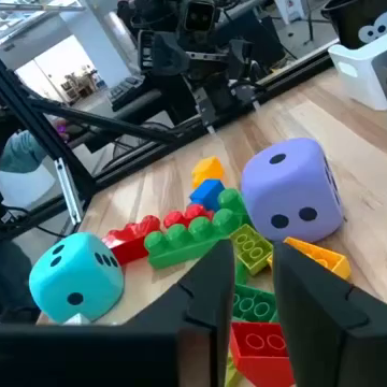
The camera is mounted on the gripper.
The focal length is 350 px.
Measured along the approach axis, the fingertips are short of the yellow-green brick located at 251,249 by 0.206 meters.
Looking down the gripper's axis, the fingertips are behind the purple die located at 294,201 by 0.194 meters.
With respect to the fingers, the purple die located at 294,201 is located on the right.
